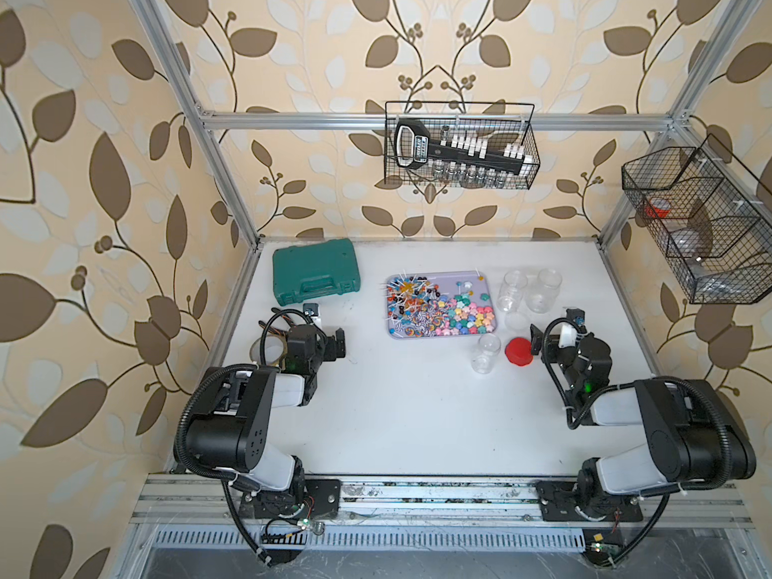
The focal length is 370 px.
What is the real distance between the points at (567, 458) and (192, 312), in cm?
96.2
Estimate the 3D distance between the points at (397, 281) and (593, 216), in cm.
66.8
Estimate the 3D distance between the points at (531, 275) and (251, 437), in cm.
77.4
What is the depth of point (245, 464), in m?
0.447
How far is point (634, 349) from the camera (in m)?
0.984
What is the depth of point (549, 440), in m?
0.865
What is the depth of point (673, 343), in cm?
95.9
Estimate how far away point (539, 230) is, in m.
1.231
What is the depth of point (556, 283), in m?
0.970
